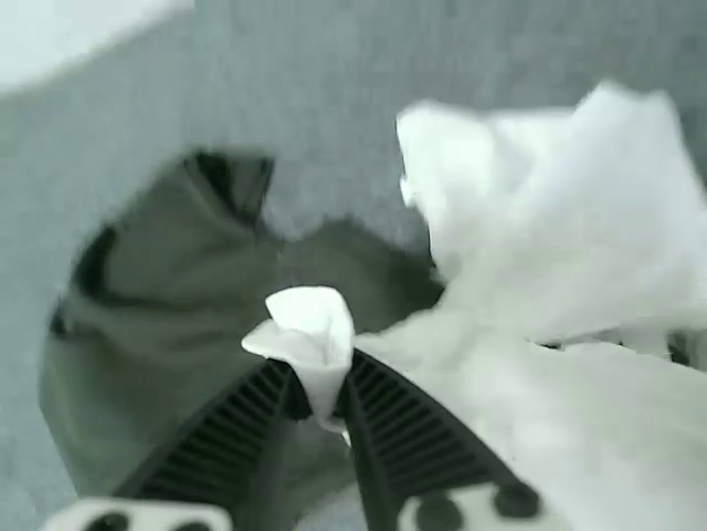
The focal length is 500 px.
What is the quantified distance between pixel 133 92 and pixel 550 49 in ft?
1.098

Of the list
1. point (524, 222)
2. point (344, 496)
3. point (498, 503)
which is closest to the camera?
point (498, 503)

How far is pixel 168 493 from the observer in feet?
0.261

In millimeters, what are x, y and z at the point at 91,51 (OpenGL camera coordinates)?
(-246, 203, -473)

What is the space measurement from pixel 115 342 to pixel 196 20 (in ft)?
0.934

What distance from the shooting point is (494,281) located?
0.239 metres

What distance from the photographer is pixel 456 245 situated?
0.882ft

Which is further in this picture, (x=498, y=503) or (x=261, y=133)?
(x=261, y=133)

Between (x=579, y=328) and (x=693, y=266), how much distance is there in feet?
0.182

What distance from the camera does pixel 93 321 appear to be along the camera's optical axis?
310 millimetres

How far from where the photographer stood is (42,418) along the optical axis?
36.9 centimetres

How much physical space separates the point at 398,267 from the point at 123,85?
0.313 metres

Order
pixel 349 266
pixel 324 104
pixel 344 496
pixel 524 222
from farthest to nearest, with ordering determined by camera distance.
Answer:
pixel 324 104
pixel 349 266
pixel 344 496
pixel 524 222

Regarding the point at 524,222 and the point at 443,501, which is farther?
the point at 524,222

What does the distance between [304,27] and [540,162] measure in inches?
8.36

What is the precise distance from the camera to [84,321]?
0.312 m

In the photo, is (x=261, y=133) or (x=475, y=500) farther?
(x=261, y=133)

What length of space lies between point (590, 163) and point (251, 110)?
0.789ft

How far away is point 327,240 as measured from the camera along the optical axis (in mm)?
316

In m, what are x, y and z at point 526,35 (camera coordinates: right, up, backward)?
(0.106, 0.140, -0.305)

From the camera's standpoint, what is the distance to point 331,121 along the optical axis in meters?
0.341

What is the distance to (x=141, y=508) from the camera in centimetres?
7.4

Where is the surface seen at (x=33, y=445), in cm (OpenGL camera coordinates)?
(-23.3, -13.1, -36.5)
